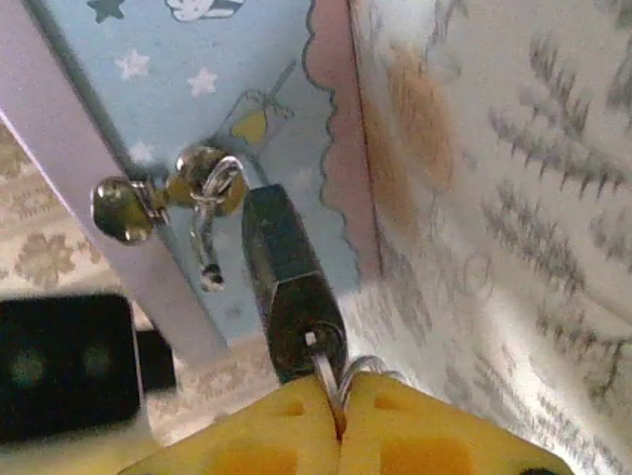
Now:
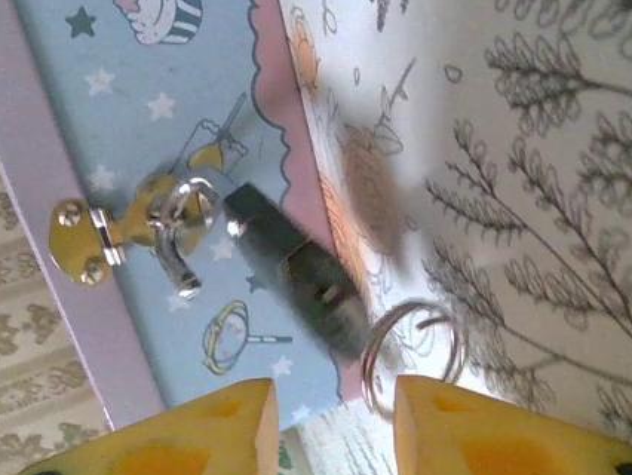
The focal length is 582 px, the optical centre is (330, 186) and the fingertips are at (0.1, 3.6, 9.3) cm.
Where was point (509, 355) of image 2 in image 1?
[588, 323]
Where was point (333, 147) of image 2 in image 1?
[378, 74]
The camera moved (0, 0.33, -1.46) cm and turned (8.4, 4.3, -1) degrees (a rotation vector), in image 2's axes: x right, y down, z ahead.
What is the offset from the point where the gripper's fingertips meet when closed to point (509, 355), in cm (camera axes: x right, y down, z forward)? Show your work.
Match in image 1: (588, 323)
Lens distortion: small
Without the rotation = (588, 323) rotated by (-8.4, -4.3, 1) degrees = (545, 416)
Parallax in y = 416 - 355 = 61 px
Pixels from centre = 416 - 186 = 230 px
Depth = (focal length * move down - pixels from centre * move ahead) / parallax = (582 * 0.33 - 230 * (-1.46)) / 61 = (192.06 - (-335.8)) / 61 = 527.86 / 61 = 8.7 cm
Right of the camera = (x - centre x) * depth / focal length = (509 - 330) * 8.7 / 582 = 2.7 cm
Down from the camera = (y - centre y) * depth / focal length = (355 - 186) * 8.7 / 582 = 2.5 cm
From the fingertips = (right, down, depth) - fingertips = (2.7, 2.5, 8.7) - (0.1, 3.6, 9.3) = (2.6, -1.1, -0.6) cm
If I closed now, would that point be between the fingertips? maybe
